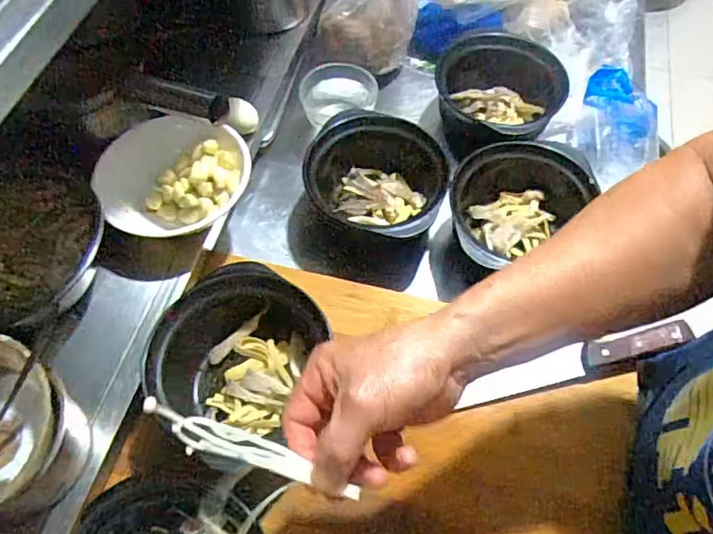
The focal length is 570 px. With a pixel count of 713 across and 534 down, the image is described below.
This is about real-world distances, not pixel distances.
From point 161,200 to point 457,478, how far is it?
43.9cm

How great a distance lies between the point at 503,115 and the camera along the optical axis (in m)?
0.78

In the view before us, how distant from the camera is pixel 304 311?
57.0cm

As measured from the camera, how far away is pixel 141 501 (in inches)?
20.35

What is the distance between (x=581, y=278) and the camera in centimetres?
37.1

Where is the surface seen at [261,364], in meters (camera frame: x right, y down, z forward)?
(-0.096, 0.098, 0.575)

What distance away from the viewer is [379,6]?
75.6 centimetres

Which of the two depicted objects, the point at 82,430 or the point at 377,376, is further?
the point at 82,430

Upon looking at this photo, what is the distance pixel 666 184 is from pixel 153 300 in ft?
1.63

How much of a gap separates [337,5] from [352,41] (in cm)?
5.1

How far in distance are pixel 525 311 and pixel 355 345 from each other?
0.373 feet

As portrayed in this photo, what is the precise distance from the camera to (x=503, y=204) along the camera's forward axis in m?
0.70

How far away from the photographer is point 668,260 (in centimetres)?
37.1

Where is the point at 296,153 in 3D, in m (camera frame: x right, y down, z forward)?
(-0.082, -0.155, 0.778)

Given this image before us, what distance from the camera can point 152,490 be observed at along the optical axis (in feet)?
1.72

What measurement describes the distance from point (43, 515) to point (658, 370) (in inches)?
23.31

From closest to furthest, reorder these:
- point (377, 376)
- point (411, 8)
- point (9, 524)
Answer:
point (377, 376)
point (9, 524)
point (411, 8)

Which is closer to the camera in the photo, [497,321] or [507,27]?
[497,321]

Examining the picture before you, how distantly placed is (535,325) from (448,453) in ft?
0.76

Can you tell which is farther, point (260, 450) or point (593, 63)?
point (593, 63)

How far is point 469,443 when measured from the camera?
0.56 meters

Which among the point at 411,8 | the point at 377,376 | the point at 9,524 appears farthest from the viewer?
the point at 411,8

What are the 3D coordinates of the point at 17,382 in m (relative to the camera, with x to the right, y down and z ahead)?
(-0.288, 0.098, 0.486)
